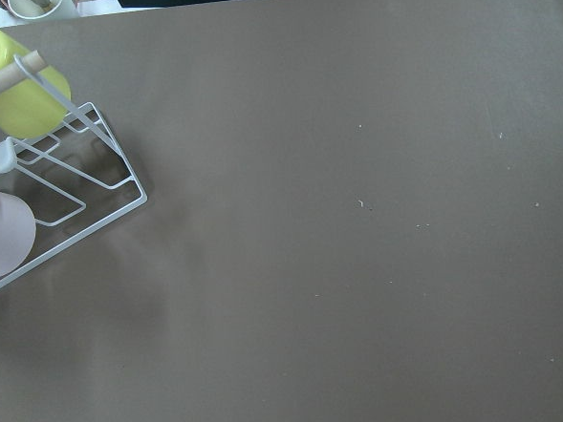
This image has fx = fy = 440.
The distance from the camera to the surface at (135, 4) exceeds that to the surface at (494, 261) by 169 millimetres.
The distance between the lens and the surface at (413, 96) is 488 millimetres.
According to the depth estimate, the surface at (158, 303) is 449 millimetres from the camera.
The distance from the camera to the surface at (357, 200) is 463 millimetres.
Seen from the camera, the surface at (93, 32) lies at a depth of 531 millimetres.
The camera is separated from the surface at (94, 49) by 526 millimetres.
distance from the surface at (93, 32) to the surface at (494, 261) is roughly 518 millimetres
